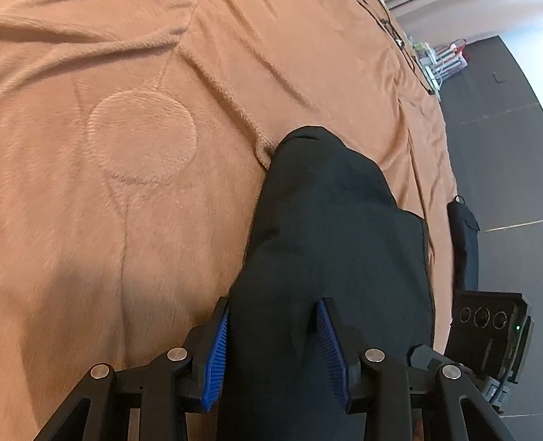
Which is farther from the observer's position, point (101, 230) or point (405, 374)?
point (101, 230)

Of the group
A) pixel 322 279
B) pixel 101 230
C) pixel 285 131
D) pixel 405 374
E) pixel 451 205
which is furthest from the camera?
pixel 451 205

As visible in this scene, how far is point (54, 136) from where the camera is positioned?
0.248ft

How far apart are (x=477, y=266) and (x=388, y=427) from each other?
0.762m

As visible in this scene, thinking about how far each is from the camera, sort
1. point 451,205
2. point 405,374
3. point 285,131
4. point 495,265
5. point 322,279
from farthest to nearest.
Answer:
point 495,265, point 451,205, point 285,131, point 322,279, point 405,374

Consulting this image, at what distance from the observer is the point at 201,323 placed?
109mm

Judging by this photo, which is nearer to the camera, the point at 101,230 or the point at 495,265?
the point at 101,230

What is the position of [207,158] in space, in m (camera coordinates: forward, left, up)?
(0.128, 0.032, 0.031)

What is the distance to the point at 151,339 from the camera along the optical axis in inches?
3.61

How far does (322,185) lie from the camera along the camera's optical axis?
0.480 ft

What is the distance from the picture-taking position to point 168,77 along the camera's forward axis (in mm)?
119

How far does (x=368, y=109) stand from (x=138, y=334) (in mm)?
328

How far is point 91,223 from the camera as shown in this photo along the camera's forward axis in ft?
0.275

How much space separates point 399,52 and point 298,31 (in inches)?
16.36

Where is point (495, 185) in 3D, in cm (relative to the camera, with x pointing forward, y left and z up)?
(110.4, -127.9, 22.3)

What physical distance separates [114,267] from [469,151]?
1773 mm

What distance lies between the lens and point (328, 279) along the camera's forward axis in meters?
0.128

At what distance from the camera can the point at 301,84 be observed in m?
0.199

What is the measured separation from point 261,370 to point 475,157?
172.0 cm

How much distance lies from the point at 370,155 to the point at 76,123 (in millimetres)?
260

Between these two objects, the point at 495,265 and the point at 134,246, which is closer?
the point at 134,246

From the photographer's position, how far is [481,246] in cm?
113.3

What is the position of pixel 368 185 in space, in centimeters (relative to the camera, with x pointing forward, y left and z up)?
(17.4, -6.7, 2.5)
